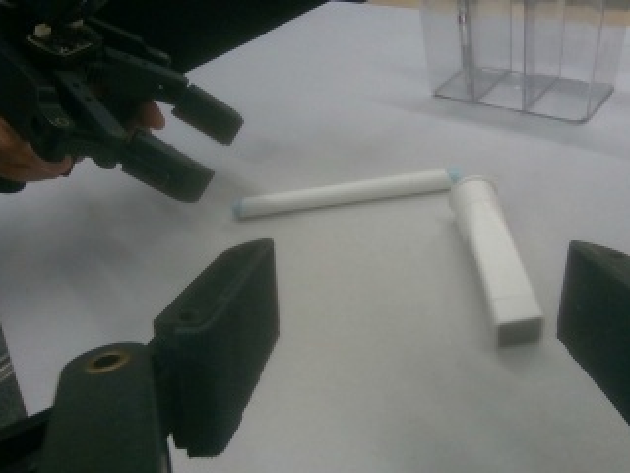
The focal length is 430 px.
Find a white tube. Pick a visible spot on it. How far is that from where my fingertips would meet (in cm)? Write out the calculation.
Where the fingertips would meet: pixel (413, 261), depth: about 11.2 cm
White tube: pixel (473, 202), depth: about 21.6 cm
Forward = object depth - fingertip depth = 21.6 - 11.2 = 10.4 cm
Right of the fingertips: about 3.8 cm
Down from the fingertips: about -2.4 cm
Distance = sqrt(forward^2 + right^2 + down^2) = sqrt(10.4^2 + 3.8^2 + (-2.4)^2) = 11.3 cm
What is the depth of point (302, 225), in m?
0.268
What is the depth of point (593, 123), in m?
0.285
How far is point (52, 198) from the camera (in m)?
0.356
